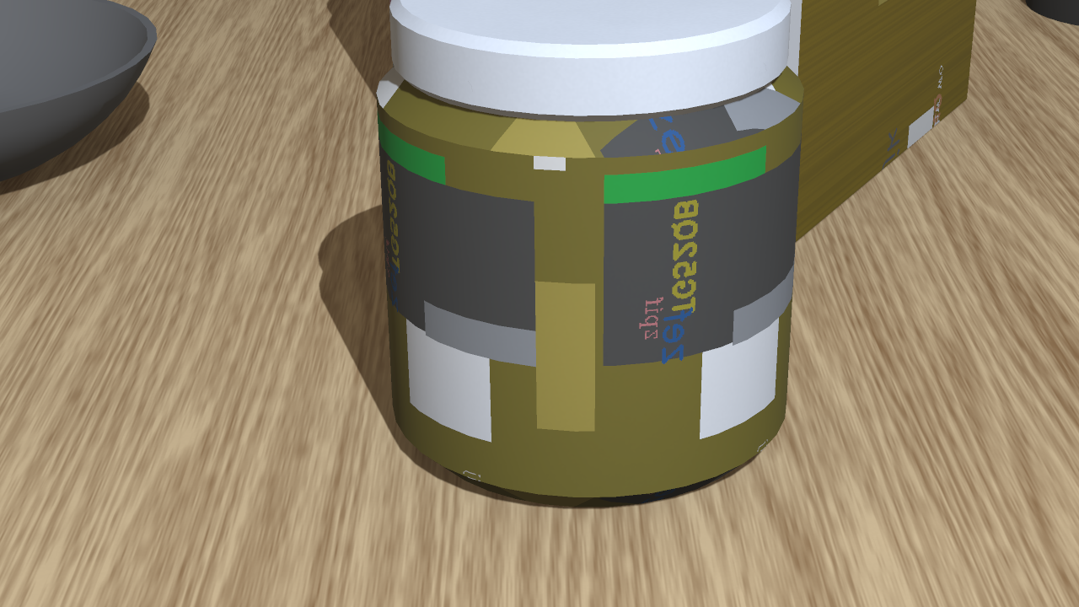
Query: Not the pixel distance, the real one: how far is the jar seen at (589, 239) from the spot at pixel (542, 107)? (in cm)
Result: Approx. 2.7 cm.
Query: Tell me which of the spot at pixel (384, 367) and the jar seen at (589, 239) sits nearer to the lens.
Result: The jar seen at (589, 239).
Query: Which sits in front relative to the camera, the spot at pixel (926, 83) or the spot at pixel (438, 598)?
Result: The spot at pixel (438, 598).
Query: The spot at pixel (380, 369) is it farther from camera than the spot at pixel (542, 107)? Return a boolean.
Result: True
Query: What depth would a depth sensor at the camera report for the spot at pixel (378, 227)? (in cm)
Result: Approx. 50.0 cm.
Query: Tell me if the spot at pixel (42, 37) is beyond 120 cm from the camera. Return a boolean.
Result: False
